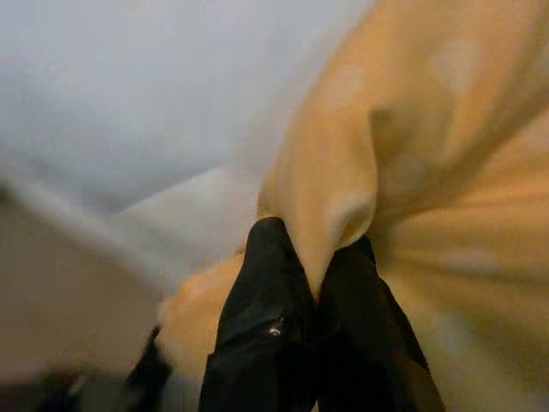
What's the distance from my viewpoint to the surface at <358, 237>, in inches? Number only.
3
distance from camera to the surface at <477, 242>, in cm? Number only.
8
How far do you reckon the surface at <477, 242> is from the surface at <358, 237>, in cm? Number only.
3
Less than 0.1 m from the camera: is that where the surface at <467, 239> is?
yes
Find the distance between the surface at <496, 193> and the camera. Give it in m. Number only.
0.08
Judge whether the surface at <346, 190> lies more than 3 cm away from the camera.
yes
